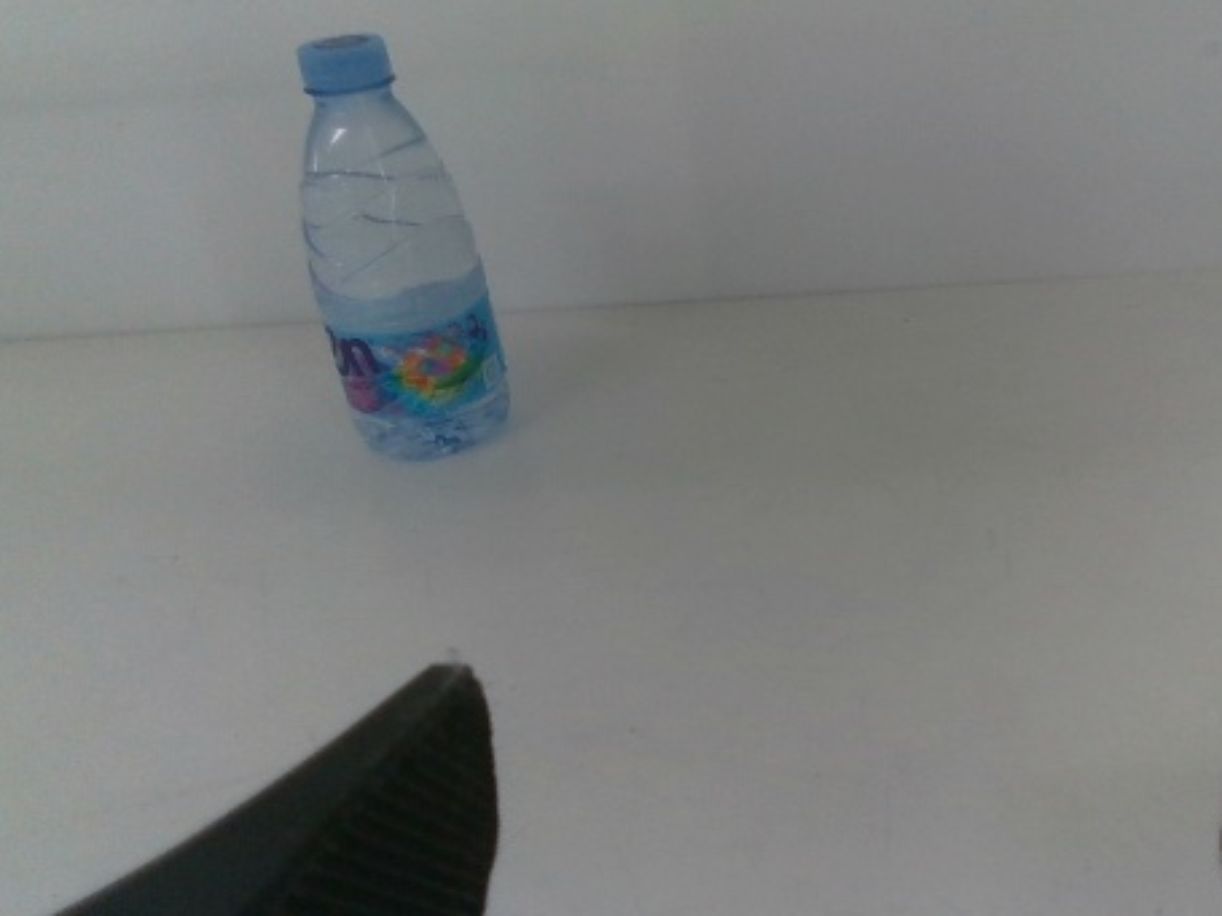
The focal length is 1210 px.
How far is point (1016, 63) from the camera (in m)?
0.59
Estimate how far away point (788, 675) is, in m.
0.39
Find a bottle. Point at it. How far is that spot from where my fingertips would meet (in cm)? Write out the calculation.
Where the fingertips would meet: at (855, 766), depth ≈ 11.9 cm
Bottle: at (396, 261), depth ≈ 47.6 cm
Ahead = object depth - fingertip depth = 47.6 - 11.9 = 35.7 cm
Right of the fingertips ≈ -15.8 cm
Down from the fingertips ≈ -10.1 cm
Straight-line distance = √(ahead² + right² + down²) = √(35.7² + (-15.8)² + (-10.1)²) = 40.3 cm
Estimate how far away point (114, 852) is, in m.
0.34
